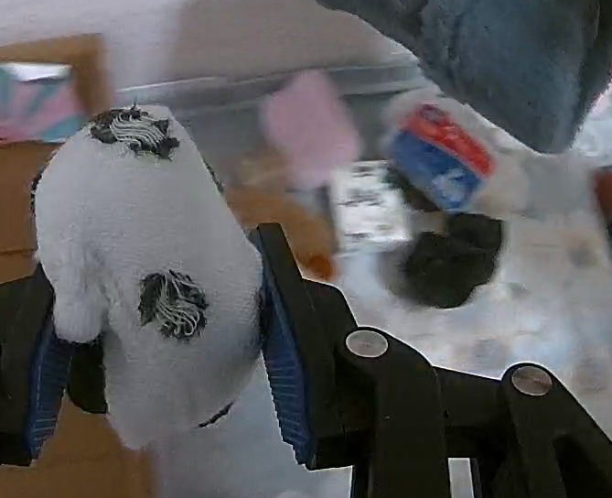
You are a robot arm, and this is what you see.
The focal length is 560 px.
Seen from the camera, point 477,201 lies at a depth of 0.451 metres.
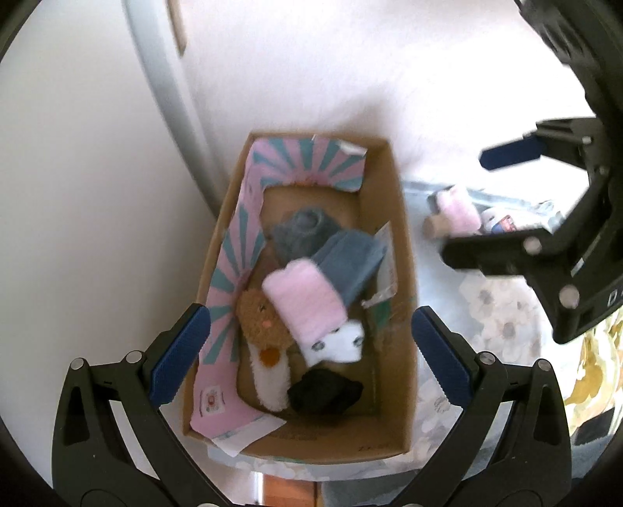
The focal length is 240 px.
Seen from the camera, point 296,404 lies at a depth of 0.191 metres.
